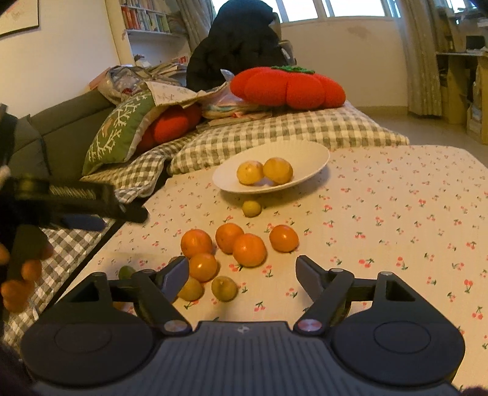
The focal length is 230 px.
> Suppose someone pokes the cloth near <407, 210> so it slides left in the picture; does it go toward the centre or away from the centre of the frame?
toward the centre
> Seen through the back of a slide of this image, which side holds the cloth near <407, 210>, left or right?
left
